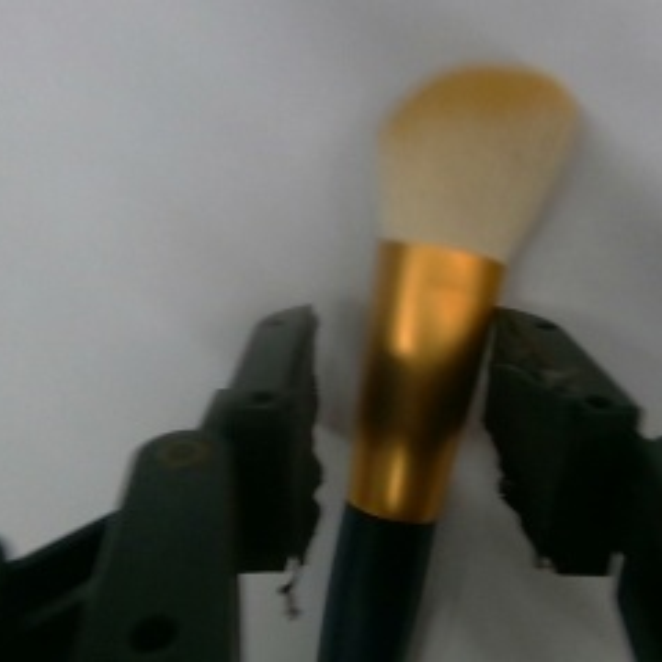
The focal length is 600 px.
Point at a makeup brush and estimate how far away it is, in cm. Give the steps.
Location: (475, 136)
Endpoints: (328, 595), (498, 67)
Apparent size = sqrt((498 - 328)^2 + (595 - 67)^2) = 555 px
Physical size: about 9.3 cm
Depth = focal length * physical size / apparent size = 600 * 9.3 / 555 = 10.1 cm
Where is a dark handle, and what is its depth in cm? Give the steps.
Location: (382, 547)
Endpoints: (332, 582), (419, 599)
Apparent size = sqrt((419 - 332)^2 + (599 - 582)^2) = 89 px
Physical size: about 1.4 cm
Depth = focal length * physical size / apparent size = 600 * 1.4 / 89 = 9.4 cm
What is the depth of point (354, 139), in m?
0.110
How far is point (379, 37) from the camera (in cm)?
10.9
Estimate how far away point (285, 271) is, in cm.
11.2
